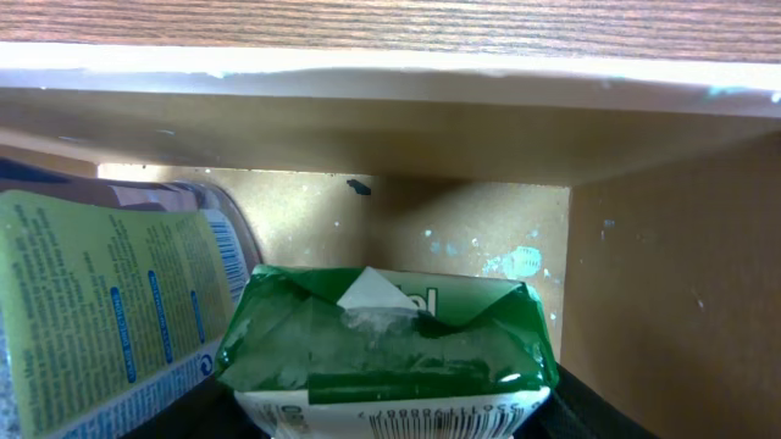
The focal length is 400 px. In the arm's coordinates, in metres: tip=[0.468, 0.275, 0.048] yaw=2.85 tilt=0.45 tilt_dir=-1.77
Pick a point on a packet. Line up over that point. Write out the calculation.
Packet: pixel (370, 353)
Where the gripper would land: (386, 363)
Gap right in the picture ≈ -0.001 m
Gap up in the picture ≈ 0.012 m
Picture right, in the arm's axes = (cos(yaw), sin(yaw)) = (cos(2.85), sin(2.85)) = (-0.958, 0.287)
Picture up, in the arm's axes = (-sin(yaw), cos(yaw)) = (-0.287, -0.958)
Move = gap right × picture right + gap up × picture up = -0.001 × (-0.958, 0.287) + 0.012 × (-0.287, -0.958) = (-0.002, -0.012) m
Goal = tip + move = (0.468, 0.275) + (-0.002, -0.012) = (0.466, 0.263) m
Length of the move = √((-0.002)² + (-0.012)²) = 0.012 m
Already lined up (within 0.02 m)? 0.012 < 0.02, so yes
